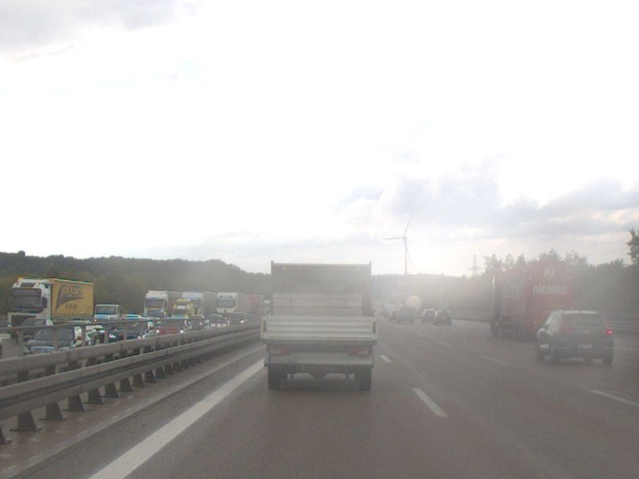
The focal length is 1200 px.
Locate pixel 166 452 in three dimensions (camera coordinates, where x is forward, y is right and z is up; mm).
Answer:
(12860, -1639, -2182)

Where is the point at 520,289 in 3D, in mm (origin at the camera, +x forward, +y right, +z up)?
(60777, 10236, -2408)

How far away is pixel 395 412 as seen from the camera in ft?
58.5

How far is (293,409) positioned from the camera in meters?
18.4

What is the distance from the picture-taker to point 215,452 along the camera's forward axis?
1277 cm

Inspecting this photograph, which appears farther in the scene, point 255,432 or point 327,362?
point 327,362

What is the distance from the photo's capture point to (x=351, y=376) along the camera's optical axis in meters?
21.2

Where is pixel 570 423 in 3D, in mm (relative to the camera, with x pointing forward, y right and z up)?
(16320, 3451, -2412)

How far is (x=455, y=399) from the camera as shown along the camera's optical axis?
67.0 ft

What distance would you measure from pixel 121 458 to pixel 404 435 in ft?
12.8

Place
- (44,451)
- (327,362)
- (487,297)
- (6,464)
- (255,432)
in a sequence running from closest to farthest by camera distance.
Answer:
(6,464) → (44,451) → (255,432) → (327,362) → (487,297)

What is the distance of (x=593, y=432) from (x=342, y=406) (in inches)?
204

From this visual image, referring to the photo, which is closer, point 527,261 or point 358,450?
point 358,450

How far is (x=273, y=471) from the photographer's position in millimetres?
11349

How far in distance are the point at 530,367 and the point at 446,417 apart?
15.6m

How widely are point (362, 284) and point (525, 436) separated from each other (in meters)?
8.28

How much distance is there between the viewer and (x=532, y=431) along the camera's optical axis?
15.1 m

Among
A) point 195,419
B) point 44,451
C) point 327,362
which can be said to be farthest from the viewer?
point 327,362

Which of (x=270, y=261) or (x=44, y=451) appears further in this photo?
(x=270, y=261)

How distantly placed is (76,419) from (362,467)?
17.5ft

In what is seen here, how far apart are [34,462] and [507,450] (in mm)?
5082

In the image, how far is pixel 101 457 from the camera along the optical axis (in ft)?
41.0

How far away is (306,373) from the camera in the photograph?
20.2 m
